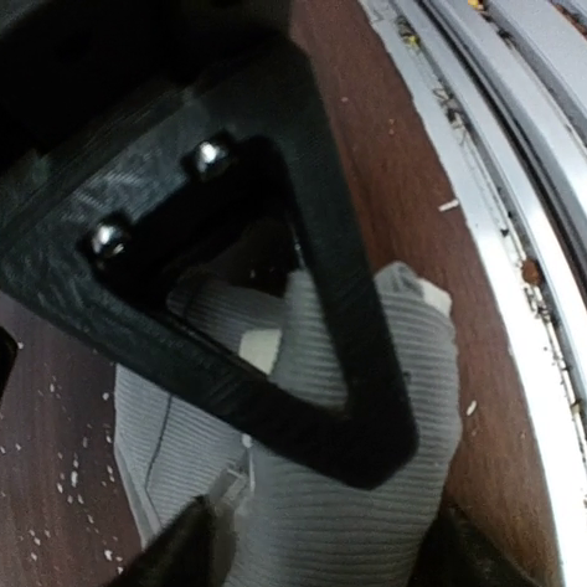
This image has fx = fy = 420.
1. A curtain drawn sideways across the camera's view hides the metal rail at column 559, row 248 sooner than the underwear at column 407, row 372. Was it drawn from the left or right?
right
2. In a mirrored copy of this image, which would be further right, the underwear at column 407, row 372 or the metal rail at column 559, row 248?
the underwear
